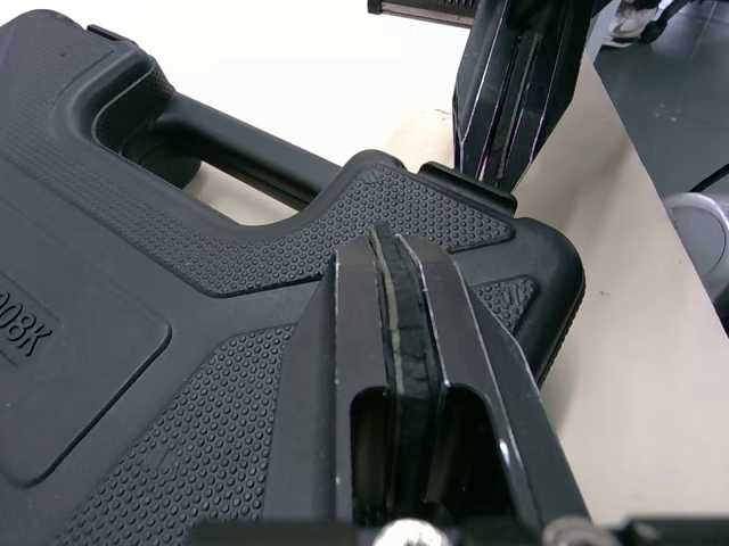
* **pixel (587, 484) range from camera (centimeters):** 12.0
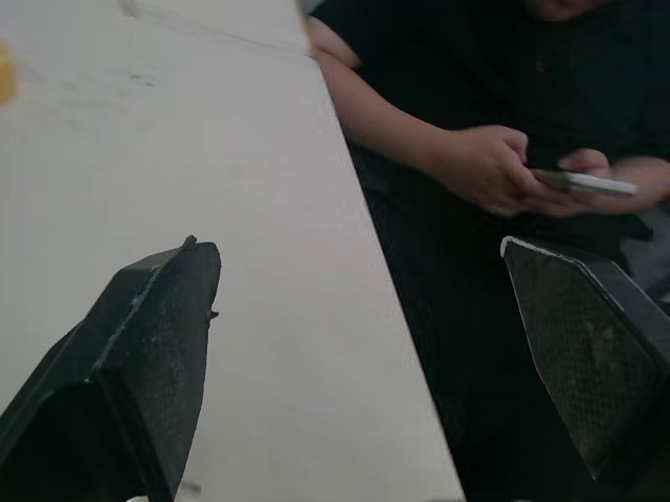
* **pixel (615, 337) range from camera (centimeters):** 6.2
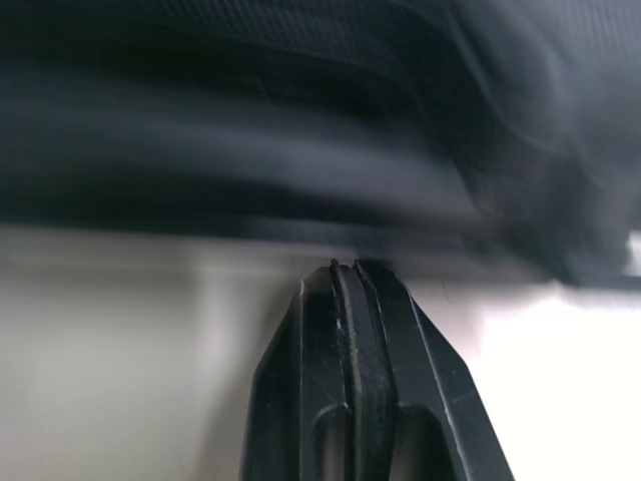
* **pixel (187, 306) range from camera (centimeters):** 8.5
